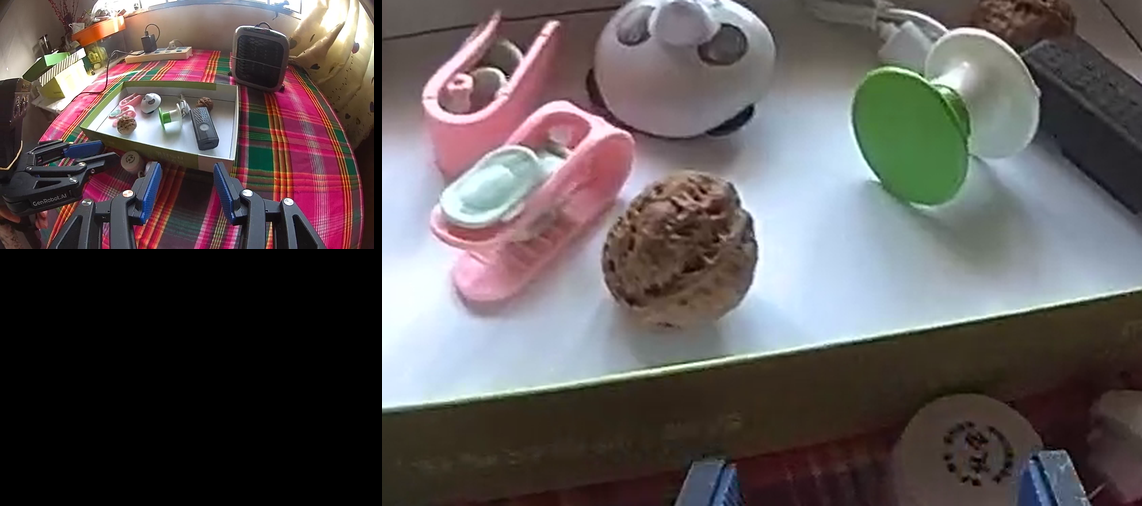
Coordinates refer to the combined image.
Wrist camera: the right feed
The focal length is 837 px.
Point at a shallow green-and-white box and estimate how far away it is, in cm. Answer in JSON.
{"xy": [741, 419], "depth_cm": 13.8}
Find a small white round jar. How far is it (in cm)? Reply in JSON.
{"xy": [962, 459], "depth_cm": 13.9}
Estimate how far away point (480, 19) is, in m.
0.211
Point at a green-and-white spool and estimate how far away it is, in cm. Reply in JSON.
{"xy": [947, 123], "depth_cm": 17.8}
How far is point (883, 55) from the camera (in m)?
0.221
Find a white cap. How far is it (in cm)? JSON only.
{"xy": [1141, 444], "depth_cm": 14.3}
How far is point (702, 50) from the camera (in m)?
0.190
